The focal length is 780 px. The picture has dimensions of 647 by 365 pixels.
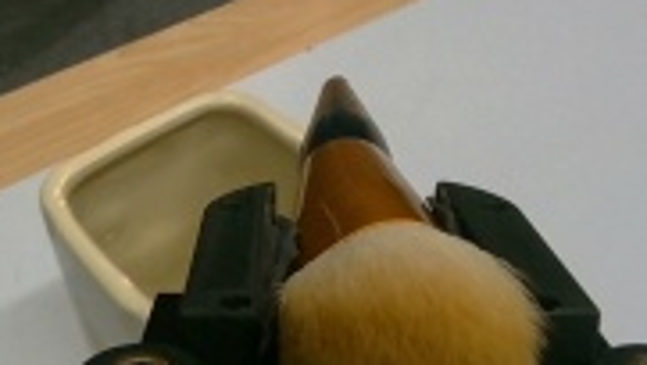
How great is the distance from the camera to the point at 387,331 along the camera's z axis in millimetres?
72

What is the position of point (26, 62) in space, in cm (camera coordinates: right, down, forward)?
(-55.3, -22.2, 142.3)

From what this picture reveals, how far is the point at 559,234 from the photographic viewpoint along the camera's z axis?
0.364 metres

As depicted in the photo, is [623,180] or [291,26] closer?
[623,180]

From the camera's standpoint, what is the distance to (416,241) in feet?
0.261

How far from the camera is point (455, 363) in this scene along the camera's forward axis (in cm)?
7.0

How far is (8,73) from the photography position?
1399 mm

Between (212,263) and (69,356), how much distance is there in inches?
9.65

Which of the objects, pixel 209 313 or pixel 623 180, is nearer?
pixel 209 313

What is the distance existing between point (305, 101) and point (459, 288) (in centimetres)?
35.6

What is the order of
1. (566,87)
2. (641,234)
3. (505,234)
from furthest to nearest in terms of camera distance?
(566,87) > (641,234) > (505,234)

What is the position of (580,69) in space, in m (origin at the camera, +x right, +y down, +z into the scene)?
(0.146, -0.063, 0.453)

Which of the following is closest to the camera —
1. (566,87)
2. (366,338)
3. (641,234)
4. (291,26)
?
(366,338)

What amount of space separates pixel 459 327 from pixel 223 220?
1.55 inches

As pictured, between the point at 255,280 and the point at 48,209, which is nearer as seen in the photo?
the point at 255,280

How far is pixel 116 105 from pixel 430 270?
40.2cm

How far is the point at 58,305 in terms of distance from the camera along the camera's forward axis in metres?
0.325

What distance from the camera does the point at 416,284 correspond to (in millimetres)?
74

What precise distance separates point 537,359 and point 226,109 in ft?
0.644

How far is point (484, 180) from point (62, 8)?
1.357m

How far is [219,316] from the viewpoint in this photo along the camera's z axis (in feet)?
0.251

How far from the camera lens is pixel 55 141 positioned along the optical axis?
1.405ft

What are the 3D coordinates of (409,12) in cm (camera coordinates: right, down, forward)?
(5.2, -10.5, 49.0)
